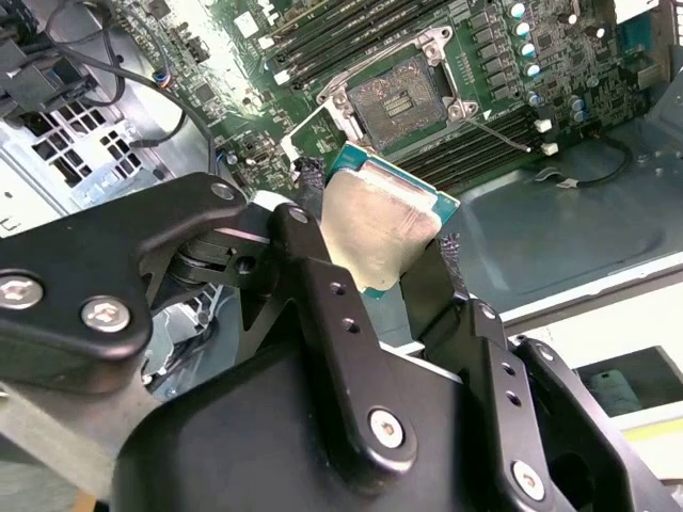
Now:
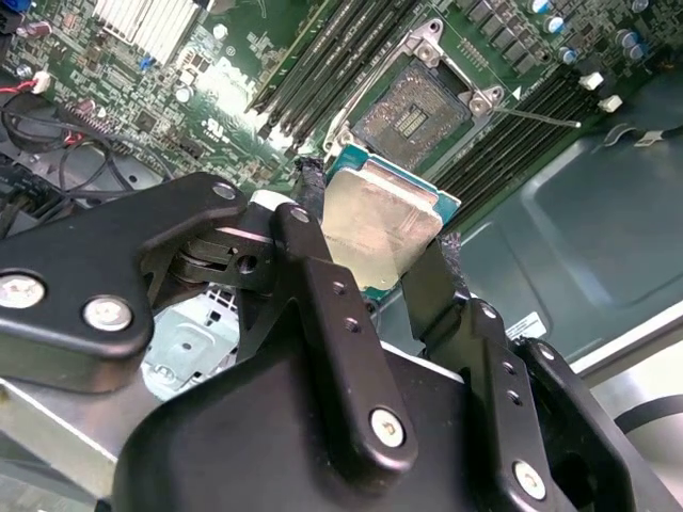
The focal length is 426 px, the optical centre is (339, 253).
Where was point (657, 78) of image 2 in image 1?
[585, 142]
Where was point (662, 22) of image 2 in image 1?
[601, 102]
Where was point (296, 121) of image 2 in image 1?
[302, 65]
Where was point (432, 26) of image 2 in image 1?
[444, 31]
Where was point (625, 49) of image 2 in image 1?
[572, 111]
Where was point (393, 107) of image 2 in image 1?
[388, 86]
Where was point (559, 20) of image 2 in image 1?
[536, 69]
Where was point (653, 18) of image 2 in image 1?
[597, 96]
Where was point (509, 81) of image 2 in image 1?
[484, 102]
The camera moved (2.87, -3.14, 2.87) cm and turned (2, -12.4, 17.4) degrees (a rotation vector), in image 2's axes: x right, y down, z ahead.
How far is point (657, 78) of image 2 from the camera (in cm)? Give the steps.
Match in image 1: (585, 142)
Lens distortion: small
With the camera's turn undone = (585, 142) rotated by (-2, 12.4, -17.4) degrees = (669, 48)
Parallax in y = 48 - 78 = -30 px
Pixels from centre = 48 - 253 = -205 px
Depth = (focal length * move down - pixels from centre * move ahead) / parallax = (426 * (-3.14) - (-205) * 2.87) / (-30) = (-1337.64 - (-588.35)) / (-30) = -749.29 / (-30) = 25.0 cm
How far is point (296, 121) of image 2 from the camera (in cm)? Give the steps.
Match in image 1: (302, 65)
Lens distortion: small
With the camera's turn undone = (302, 65) rotated by (-2, 12.4, -17.4) degrees = (342, 89)
Parallax in x = 342 - 296 = 46 px
Pixels from centre = 342 - 339 = 3 px
Depth = (focal length * move right - pixels from centre * move ahead) / parallax = (426 * 2.87 - 3 * 2.87) / 46 = (1222.62 - 8.61) / 46 = 1214.01 / 46 = 26.4 cm
